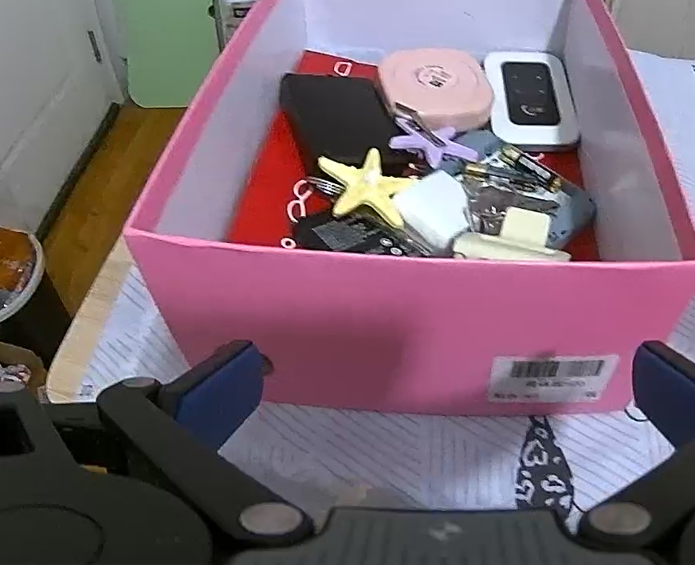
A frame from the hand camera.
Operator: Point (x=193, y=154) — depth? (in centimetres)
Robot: 26.8 centimetres.
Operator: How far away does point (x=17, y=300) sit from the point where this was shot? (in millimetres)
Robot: 984 millimetres.
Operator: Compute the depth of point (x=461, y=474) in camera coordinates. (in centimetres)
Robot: 25.5 centimetres.
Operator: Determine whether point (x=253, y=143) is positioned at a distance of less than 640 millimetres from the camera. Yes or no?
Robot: Yes.
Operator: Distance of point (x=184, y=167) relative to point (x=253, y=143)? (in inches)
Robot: 3.8 inches.
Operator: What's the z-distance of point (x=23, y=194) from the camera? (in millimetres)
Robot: 1353 millimetres.
